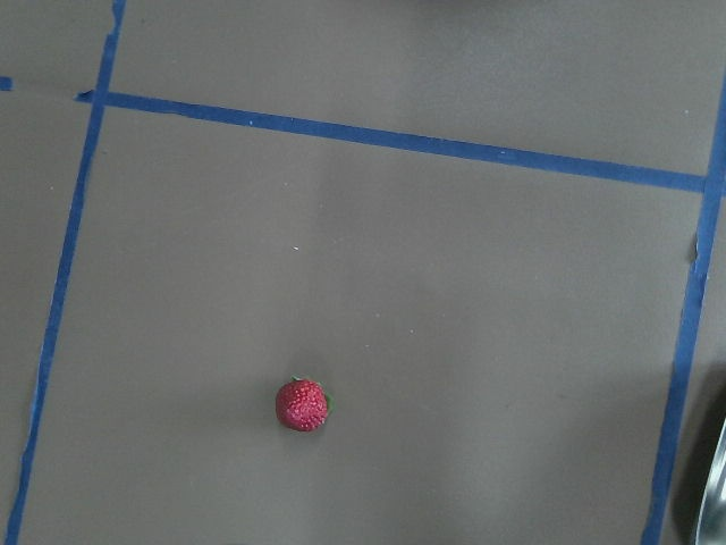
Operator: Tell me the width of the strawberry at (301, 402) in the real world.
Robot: Somewhere near 3.3 cm.
